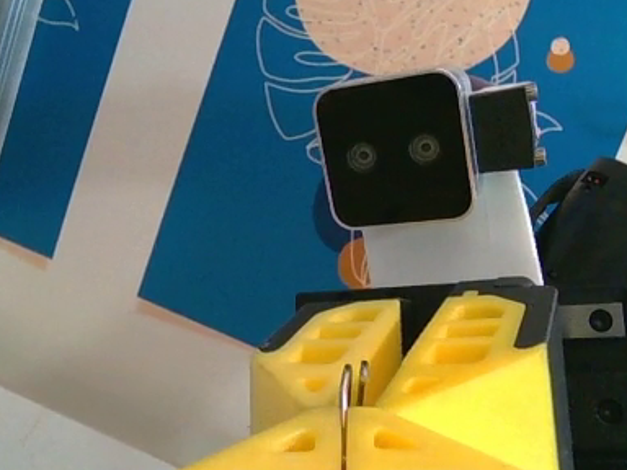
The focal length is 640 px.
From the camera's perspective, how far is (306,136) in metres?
0.667

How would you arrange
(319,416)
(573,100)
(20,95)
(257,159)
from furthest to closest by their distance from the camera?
(20,95) → (257,159) → (573,100) → (319,416)

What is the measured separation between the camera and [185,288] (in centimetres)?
71.7

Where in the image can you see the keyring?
(348, 387)

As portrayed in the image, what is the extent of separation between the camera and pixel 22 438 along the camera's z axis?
0.640 metres

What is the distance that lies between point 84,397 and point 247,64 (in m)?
0.425

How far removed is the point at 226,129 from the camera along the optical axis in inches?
26.90

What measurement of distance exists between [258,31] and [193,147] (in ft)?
0.464

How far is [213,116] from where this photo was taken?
68.4cm

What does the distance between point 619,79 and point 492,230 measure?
503 mm

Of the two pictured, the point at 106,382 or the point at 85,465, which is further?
the point at 106,382

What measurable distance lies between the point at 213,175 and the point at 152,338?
0.650 ft

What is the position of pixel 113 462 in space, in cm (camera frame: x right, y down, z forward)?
(-19.7, 22.4, 65.0)

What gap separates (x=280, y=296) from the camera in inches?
27.42

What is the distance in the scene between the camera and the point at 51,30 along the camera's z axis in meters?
0.706

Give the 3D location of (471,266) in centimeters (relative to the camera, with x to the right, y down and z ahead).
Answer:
(4.7, 0.9, 19.0)

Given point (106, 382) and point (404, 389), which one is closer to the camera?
point (404, 389)

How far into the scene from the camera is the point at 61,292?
2.456ft
